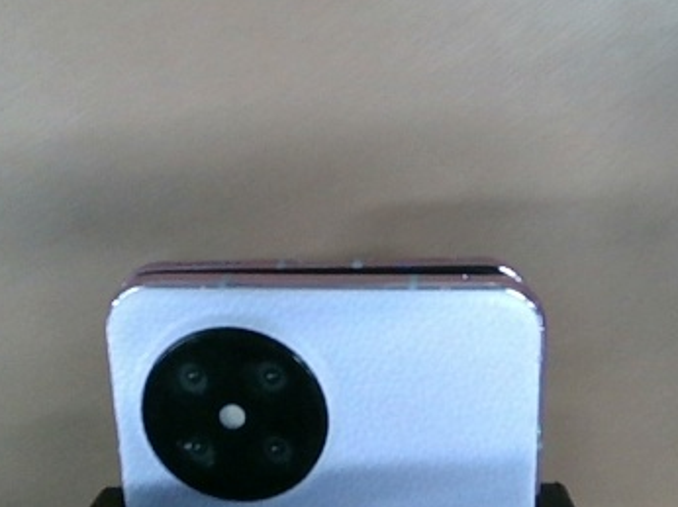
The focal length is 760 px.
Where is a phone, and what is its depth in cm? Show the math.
Pixel: (326, 433)
Edges: (122, 479), (537, 479)
Size in pixels = 537 - 122 = 415 px
Physical size ≈ 7.1 cm
Depth = focal length · physical size / size in pixels = 760 · 7.1 / 415 = 13.0 cm
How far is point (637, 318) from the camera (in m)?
0.20
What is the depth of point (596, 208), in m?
0.19
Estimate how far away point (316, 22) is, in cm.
18.5
